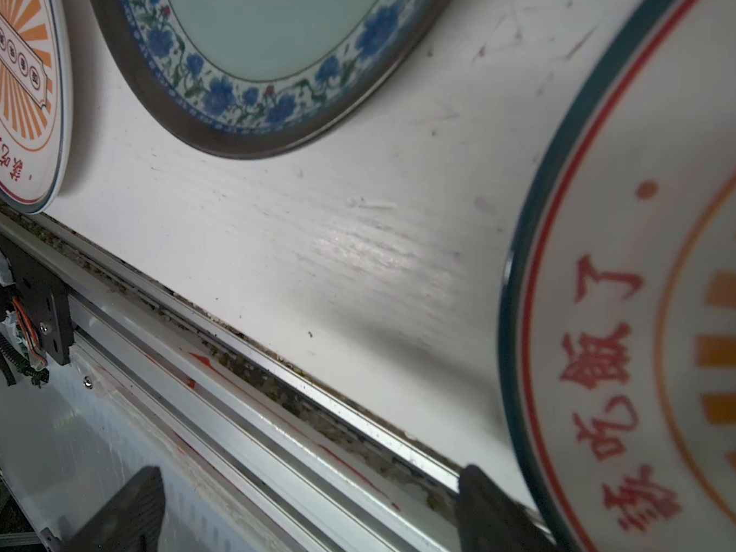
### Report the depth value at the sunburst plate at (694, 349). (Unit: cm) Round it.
Estimated at 9 cm.

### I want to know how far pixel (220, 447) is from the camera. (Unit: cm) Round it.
It's 20 cm away.

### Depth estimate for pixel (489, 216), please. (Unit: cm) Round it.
I'd estimate 10 cm.

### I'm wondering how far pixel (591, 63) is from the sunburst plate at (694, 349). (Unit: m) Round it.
That's roughly 0.06 m.

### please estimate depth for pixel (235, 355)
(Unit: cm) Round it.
Somewhere near 19 cm.

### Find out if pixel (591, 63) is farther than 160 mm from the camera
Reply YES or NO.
NO.

